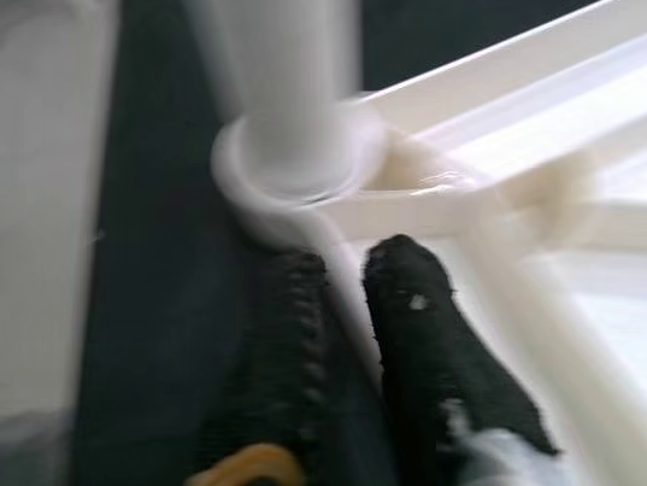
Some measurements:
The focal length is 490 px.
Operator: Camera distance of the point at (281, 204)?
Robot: 17.6 cm
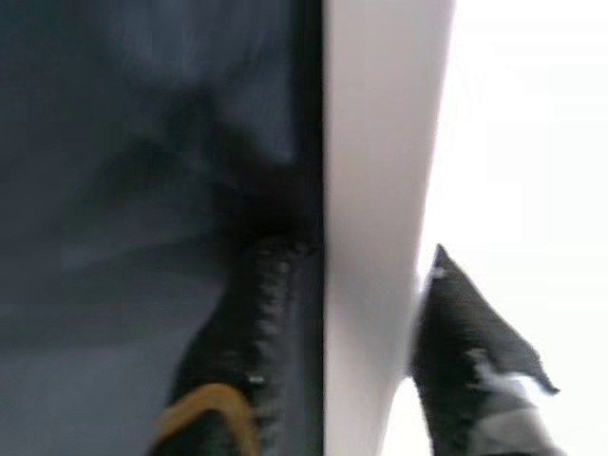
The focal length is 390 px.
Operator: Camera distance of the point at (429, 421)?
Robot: 6.9 cm
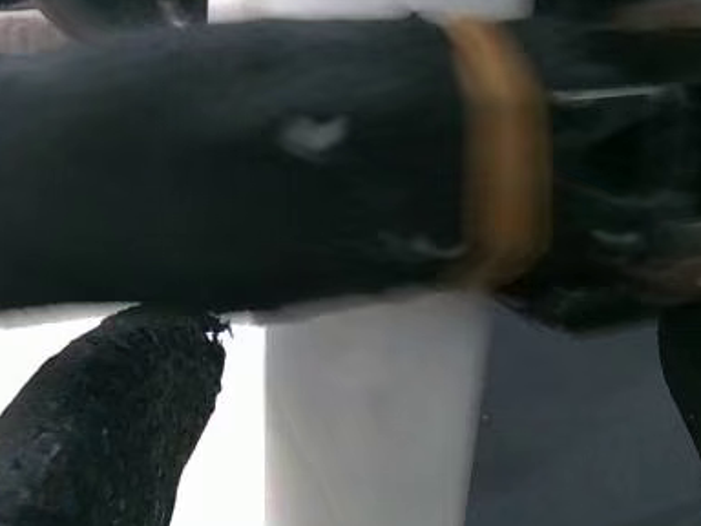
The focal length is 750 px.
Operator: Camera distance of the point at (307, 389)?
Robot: 10.9 cm
